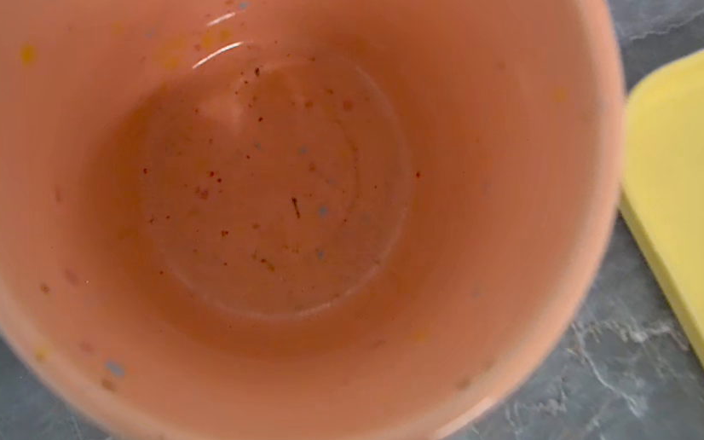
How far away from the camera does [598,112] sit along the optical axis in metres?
0.074

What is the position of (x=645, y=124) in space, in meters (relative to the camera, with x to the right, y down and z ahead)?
(0.097, -0.031, 0.208)

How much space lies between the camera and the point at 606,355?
196 mm

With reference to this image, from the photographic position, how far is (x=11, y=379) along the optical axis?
167 mm

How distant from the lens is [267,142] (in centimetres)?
12.2

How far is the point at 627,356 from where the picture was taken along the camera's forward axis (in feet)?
0.646

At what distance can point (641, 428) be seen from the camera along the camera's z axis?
194 mm

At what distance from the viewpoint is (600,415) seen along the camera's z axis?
0.192 m

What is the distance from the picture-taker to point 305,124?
12.3 cm

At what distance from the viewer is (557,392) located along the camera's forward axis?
0.192 meters
